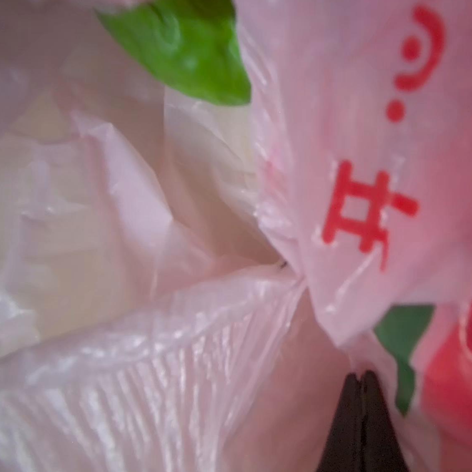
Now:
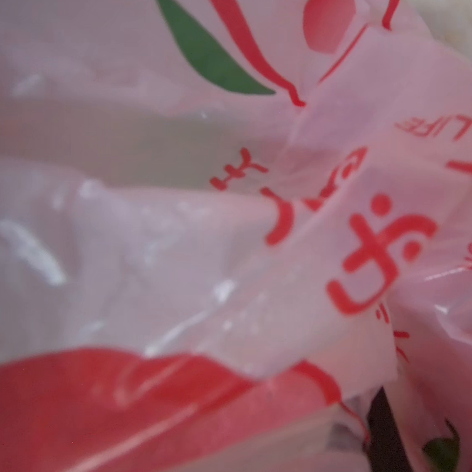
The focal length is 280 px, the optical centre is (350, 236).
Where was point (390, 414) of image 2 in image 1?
on the gripper
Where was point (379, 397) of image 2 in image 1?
on the gripper
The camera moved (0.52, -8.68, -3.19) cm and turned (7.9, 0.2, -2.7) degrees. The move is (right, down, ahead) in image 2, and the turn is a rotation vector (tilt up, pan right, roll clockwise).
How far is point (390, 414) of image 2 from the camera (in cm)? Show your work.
Match in image 1: it moves with the camera, so can't triangulate
Depth ≈ 7.5 cm
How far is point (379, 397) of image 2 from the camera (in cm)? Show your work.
Match in image 1: it moves with the camera, so can't triangulate
Depth ≈ 8.2 cm
